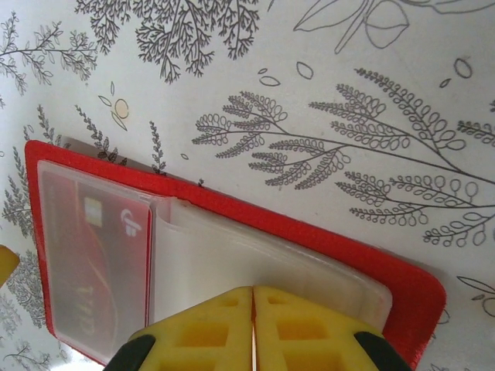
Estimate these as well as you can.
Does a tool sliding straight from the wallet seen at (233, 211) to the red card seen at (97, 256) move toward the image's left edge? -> Yes.
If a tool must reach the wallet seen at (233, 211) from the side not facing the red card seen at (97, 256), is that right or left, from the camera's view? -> Right.
